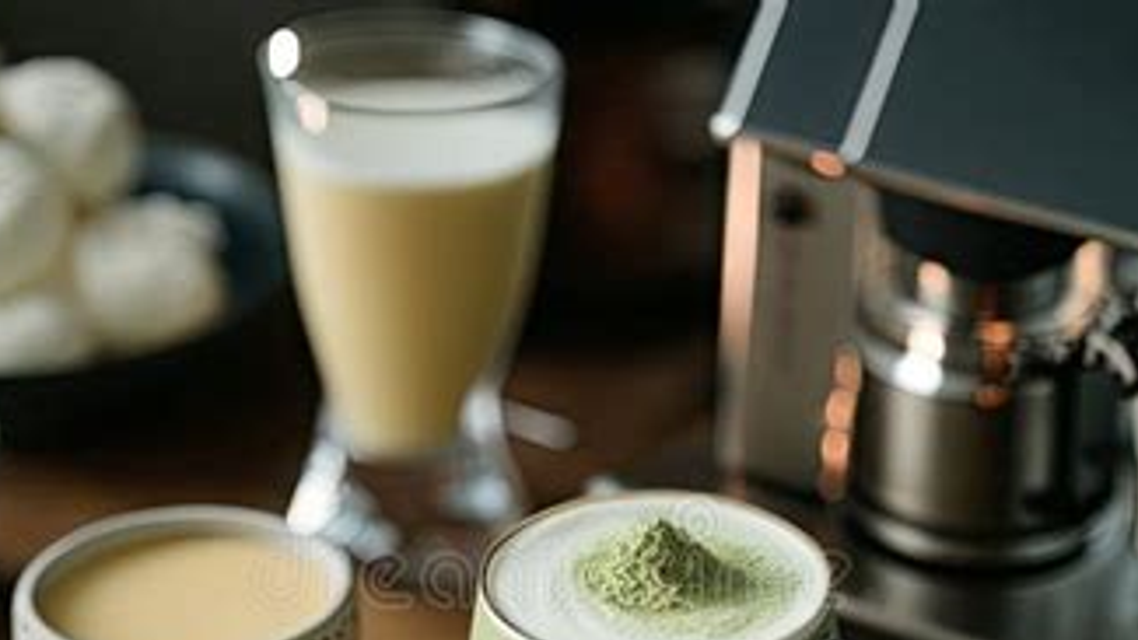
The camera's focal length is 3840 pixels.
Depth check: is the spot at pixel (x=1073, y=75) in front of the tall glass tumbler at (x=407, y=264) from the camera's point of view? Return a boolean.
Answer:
true
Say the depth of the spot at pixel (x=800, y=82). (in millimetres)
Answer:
~1005 mm
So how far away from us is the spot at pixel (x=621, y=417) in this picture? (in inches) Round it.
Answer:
~48 in
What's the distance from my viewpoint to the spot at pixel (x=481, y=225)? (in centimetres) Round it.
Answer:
~112 cm
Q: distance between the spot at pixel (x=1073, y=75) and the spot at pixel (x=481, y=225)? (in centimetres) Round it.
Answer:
~22 cm
